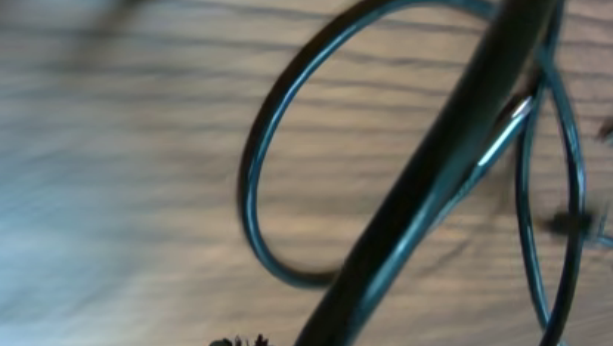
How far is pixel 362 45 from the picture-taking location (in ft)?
0.45

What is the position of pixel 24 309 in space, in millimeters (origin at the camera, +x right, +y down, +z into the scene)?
(-75, 36, 118)

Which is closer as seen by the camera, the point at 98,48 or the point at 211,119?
the point at 98,48

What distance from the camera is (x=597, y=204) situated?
25.9 cm

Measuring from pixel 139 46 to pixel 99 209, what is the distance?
0.04 metres

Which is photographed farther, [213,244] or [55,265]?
[213,244]

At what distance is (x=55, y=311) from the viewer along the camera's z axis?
12.4cm

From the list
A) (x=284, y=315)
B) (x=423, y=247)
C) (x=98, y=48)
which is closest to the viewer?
(x=98, y=48)

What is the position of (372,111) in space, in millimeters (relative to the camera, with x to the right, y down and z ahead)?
(20, -18, 150)

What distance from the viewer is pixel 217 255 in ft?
0.47

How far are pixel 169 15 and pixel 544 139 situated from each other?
162 mm

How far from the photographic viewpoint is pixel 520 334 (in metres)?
0.29

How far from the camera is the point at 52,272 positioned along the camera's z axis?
0.387ft

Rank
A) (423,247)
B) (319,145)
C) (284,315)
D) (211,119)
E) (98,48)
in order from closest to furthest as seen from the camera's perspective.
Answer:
(98,48)
(211,119)
(319,145)
(284,315)
(423,247)

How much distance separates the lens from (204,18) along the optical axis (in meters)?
0.11

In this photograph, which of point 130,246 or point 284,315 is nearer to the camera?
point 130,246

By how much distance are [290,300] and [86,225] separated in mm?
82

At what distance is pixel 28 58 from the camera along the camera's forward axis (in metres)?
0.09

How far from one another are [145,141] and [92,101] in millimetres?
16

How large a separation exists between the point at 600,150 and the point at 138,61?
212 mm

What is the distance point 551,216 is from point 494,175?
62mm

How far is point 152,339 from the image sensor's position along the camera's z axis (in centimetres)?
14.7

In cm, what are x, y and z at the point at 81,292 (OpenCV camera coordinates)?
(-6.2, 3.3, 12.5)
